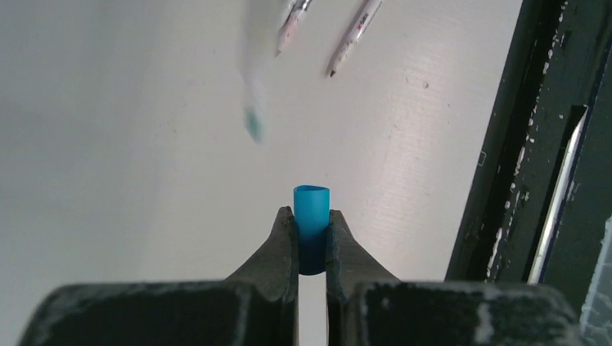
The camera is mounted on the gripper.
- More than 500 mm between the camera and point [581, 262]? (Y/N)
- N
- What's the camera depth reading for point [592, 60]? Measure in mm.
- 326 mm
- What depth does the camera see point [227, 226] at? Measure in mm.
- 287 mm
